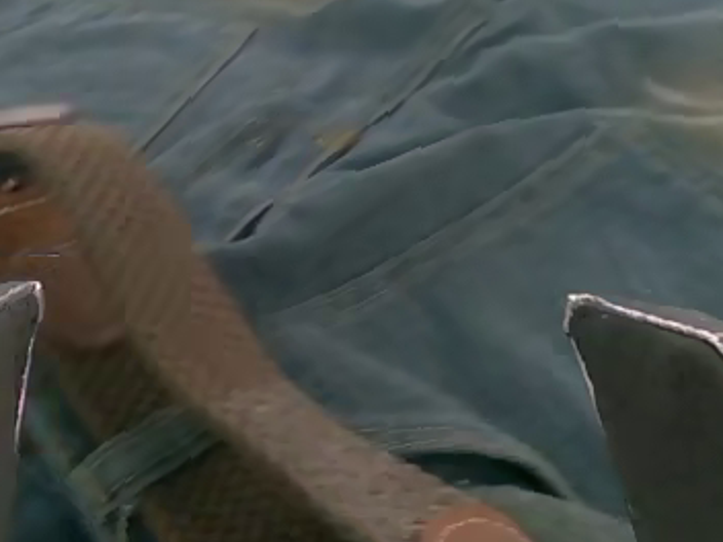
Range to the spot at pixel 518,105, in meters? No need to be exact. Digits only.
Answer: 0.33
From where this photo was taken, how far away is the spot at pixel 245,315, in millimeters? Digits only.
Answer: 239
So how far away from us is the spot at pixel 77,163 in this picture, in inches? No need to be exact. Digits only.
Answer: 7
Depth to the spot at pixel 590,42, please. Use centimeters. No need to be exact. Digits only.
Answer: 36
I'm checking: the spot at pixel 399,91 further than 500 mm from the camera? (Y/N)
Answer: N.
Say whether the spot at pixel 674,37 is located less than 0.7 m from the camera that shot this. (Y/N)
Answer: Y.
